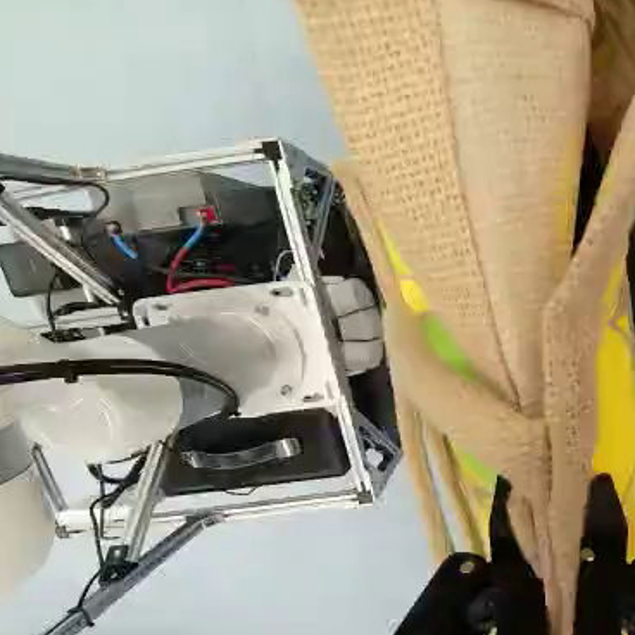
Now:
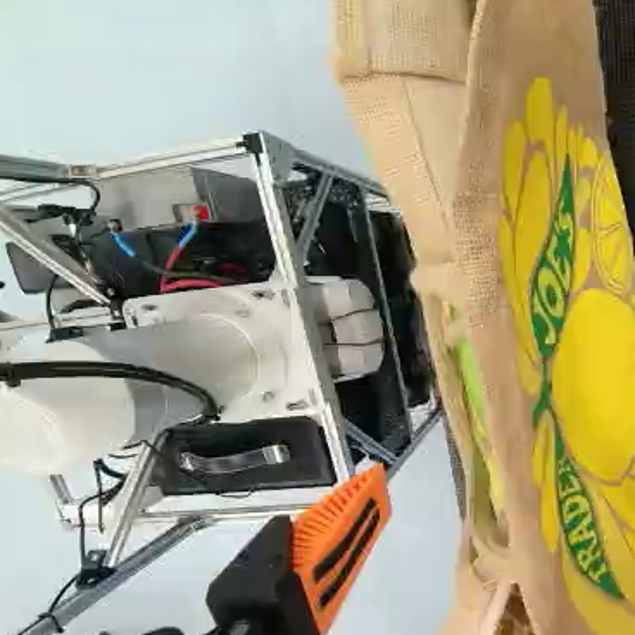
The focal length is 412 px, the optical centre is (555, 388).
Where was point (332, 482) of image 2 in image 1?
[343, 471]
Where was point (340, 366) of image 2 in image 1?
[346, 362]
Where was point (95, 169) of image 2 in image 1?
[104, 172]
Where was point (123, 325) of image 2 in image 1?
[131, 325]
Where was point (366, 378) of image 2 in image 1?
[365, 374]
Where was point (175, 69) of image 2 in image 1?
[147, 70]
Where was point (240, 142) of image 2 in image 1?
[258, 148]
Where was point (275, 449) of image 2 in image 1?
[284, 443]
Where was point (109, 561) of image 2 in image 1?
[131, 556]
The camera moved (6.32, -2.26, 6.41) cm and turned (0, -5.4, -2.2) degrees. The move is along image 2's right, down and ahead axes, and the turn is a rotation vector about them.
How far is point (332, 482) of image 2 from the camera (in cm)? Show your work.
Same point in image 1: (343, 471)
Lens distortion: small
Without the rotation = (343, 471) rotated by (0, 5.4, 2.2) degrees = (387, 460)
Disparity in x = 387 − 332 = 55 px
Pixels from centre = 387 − 555 = -168 px
Depth = (focal length × move right − pixels from centre × move ahead) / disparity = (412 × 6.32 − (-168) × 6.41) / 55 = (2603.84 − (-1076.88)) / 55 = 3680.72 / 55 = 66.9 cm
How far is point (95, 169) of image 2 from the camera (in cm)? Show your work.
Same point in image 1: (104, 172)
Lens distortion: too large to triangulate
Depth ≈ 51.9 cm
